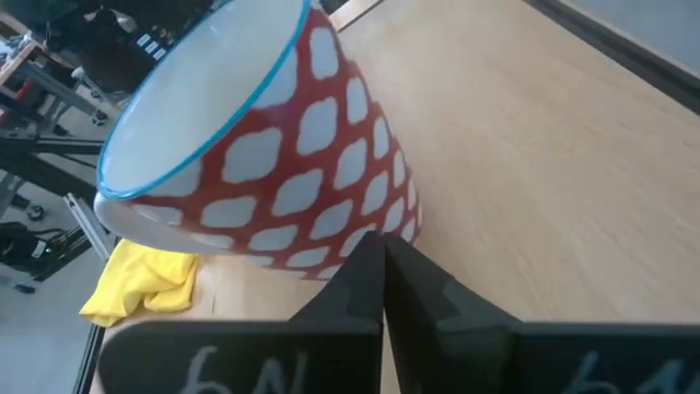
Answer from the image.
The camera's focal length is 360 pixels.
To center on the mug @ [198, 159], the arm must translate left.
